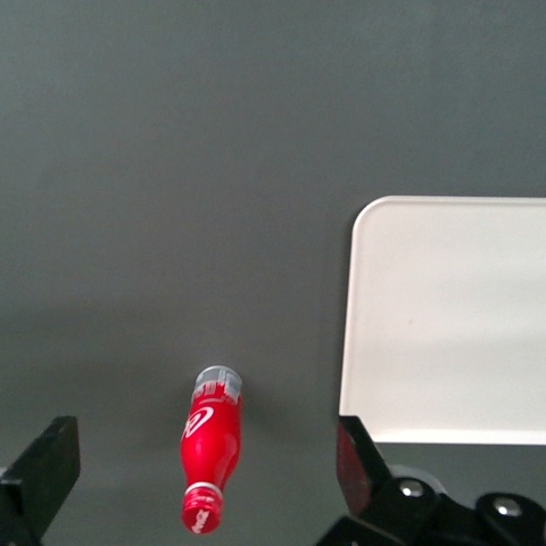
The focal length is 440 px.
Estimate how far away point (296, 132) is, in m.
0.423
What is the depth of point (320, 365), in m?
0.484
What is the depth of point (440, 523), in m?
0.088
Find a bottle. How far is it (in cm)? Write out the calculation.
Position in the image: (211, 437)
Endpoints: (180, 449), (238, 451)
Span in pixels = sqrt((238 - 180)**2 + (451 - 449)**2) = 58 px
Real span ~ 5.2 cm
Distance from the camera = focal length * real span / span in pixels = 440 * 5.2 / 58 = 39.4 cm
